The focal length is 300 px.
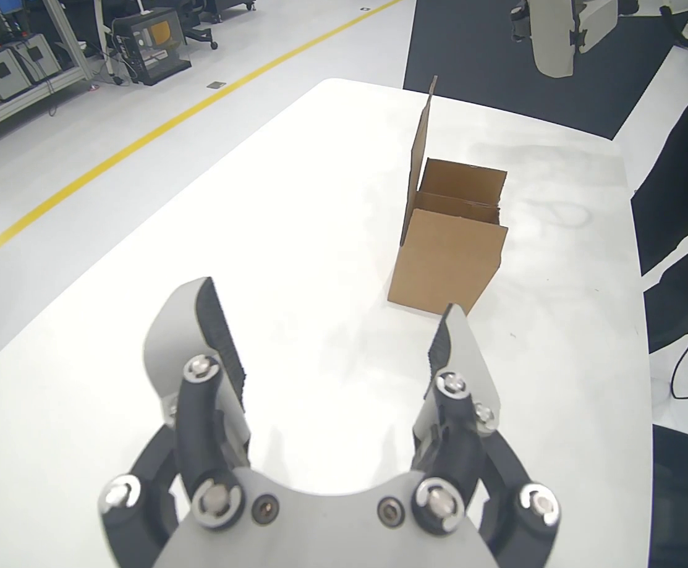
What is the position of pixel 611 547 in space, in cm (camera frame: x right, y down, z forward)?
(19.3, 18.7, 18.4)

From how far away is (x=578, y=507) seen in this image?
0.202 meters

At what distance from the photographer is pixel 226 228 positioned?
380 millimetres

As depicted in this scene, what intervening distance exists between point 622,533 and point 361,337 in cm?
24.7

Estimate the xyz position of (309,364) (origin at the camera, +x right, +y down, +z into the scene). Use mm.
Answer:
(-32, 75, 269)

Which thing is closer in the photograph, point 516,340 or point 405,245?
point 405,245

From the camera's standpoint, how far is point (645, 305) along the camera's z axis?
0.771 m

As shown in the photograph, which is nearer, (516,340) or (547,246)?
(516,340)

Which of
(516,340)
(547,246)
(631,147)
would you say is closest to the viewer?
(516,340)

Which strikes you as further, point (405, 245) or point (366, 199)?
point (366, 199)

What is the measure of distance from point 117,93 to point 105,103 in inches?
6.70

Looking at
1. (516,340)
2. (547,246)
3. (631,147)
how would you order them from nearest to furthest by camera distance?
1. (516,340)
2. (547,246)
3. (631,147)

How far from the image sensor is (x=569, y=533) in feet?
0.629

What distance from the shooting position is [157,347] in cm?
8.2

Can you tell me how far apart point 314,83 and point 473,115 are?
83.81 inches

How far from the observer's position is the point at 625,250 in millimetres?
369

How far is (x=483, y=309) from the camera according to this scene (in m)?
0.311

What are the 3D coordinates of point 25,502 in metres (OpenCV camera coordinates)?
(-0.257, 0.175, 0.189)

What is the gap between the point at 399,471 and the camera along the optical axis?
0.214 m

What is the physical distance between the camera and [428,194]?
0.285 m

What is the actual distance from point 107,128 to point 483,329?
8.257 ft

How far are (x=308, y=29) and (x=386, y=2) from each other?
174.2 centimetres

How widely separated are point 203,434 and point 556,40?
29.5 cm
